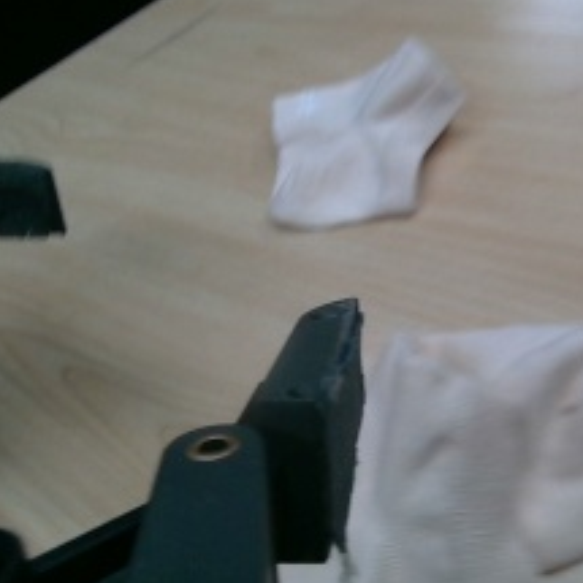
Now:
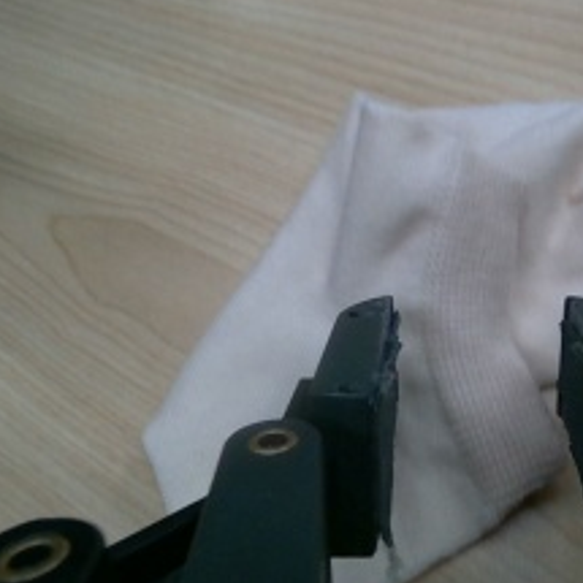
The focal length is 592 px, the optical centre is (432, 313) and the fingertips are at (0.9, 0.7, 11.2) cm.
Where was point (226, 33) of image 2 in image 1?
[294, 268]
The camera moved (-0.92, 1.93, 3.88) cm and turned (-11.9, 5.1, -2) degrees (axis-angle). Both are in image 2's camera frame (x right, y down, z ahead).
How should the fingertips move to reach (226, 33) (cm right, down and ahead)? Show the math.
Match in image 1: (294, 268)
Lens distortion: small
Without the rotation = (294, 268) rotated by (11.9, -5.1, 2) degrees = (234, 131)
Shift in y = 131 - 33 = 98 px
Pixels from centre = 131 - 313 = -182 px
Depth = (focal length * move down - pixels from centre * move ahead) / shift = (592 * 1.93 - (-182) * 3.88) / 98 = (1142.56 - (-706.16)) / 98 = 1848.72 / 98 = 18.9 cm
Right of the camera = (x - centre x) * depth / focal length = (226 - 432) * 18.9 / 592 = -6.6 cm
Down from the camera = (y - centre y) * depth / focal length = (33 - 313) * 18.9 / 592 = -8.9 cm
From the fingertips = (right, down, depth) - fingertips = (-6.6, -8.9, 18.9) - (0.9, 0.7, 11.2) = (-7.5, -9.6, 7.7) cm
Is that point where the fingertips would close? no
